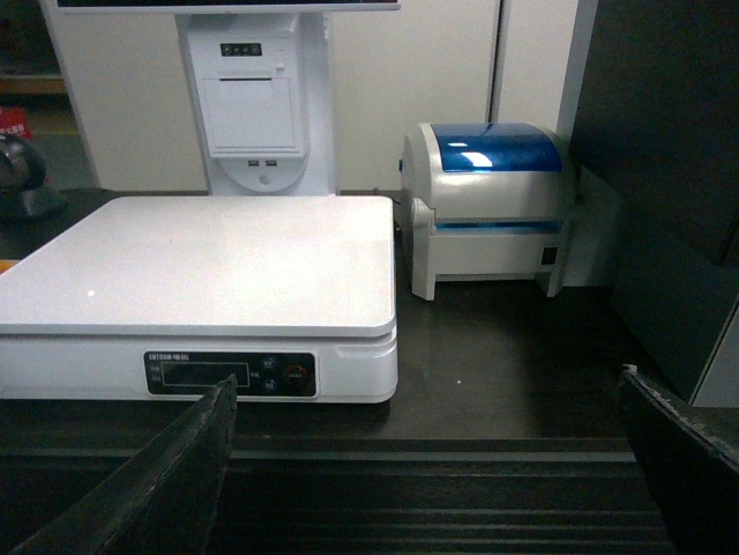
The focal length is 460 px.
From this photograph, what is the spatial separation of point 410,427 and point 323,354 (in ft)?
0.31

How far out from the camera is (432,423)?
381 millimetres

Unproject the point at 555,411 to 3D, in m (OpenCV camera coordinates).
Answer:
(0.152, 0.106, 0.393)

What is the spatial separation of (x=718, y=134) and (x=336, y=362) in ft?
0.94

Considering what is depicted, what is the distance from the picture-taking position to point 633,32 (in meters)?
0.37

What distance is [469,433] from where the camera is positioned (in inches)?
14.67

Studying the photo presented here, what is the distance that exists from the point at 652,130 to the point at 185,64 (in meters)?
0.52

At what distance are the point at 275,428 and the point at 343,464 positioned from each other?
0.204 feet

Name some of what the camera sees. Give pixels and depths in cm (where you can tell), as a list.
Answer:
- scale (198,260)
- blue lid (491,202): 48.2 cm
- white receipt terminal (248,94): 56.5 cm

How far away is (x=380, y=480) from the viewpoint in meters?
0.39

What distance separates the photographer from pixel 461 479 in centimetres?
38.7

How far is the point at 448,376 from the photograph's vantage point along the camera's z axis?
431 mm

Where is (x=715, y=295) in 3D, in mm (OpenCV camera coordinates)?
(256, 7, 351)

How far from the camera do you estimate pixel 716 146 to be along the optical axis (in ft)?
0.91

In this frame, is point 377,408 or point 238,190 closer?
point 377,408

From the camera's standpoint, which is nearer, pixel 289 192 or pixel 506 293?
pixel 506 293

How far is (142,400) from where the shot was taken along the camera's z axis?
392 mm

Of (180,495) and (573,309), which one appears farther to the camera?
(573,309)
